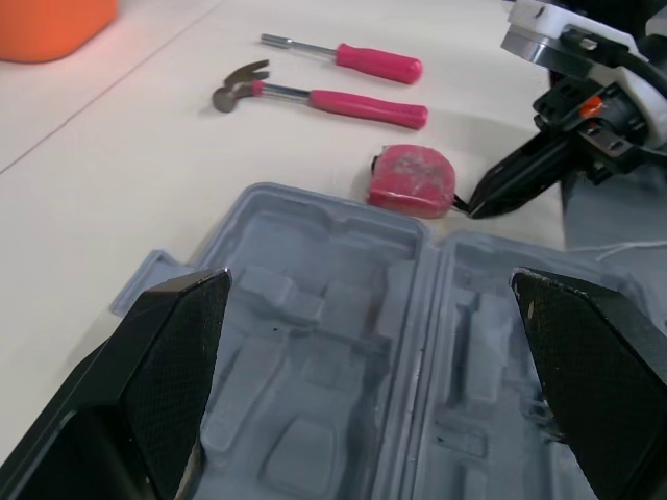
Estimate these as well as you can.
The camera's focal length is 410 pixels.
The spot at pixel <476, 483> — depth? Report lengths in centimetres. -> 17.0 cm
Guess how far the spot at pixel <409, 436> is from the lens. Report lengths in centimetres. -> 17.5 cm
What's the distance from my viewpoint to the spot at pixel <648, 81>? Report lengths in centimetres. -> 20.7 cm
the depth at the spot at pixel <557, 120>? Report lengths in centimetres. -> 23.7 cm
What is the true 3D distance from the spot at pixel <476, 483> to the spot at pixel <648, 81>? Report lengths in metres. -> 0.213 m
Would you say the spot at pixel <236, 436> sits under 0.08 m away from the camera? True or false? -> false
